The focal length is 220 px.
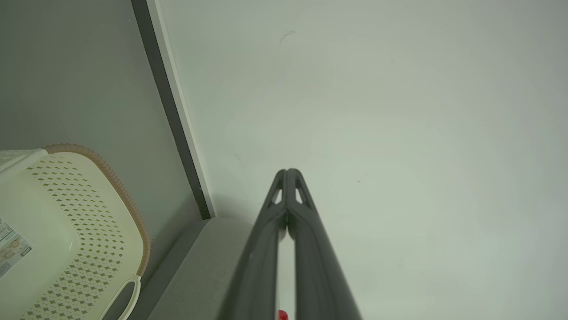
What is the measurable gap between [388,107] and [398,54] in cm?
11.4

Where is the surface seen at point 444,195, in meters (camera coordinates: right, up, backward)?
(0.435, -0.096, -0.567)

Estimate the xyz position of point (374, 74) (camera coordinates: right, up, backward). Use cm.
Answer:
(20.1, 19.0, -48.5)

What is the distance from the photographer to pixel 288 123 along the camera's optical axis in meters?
0.594

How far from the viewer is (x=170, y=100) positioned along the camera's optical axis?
60.7cm

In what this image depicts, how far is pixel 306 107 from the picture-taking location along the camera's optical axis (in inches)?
22.02

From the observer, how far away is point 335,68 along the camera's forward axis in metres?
0.498

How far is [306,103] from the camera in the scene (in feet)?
1.819

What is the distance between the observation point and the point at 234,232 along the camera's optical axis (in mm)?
656

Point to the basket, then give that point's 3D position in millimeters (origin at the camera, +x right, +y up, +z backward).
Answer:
(66, 231), at (-419, -136, -387)

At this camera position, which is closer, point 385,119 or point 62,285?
point 62,285

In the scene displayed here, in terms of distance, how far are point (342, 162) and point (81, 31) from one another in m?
0.644

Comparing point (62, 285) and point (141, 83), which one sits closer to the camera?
point (62, 285)

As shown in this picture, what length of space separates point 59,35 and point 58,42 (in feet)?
0.038

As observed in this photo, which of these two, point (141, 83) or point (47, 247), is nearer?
point (47, 247)

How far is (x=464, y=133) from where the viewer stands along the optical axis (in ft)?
1.587

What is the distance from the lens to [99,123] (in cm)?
45.8

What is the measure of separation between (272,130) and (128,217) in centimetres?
39.2
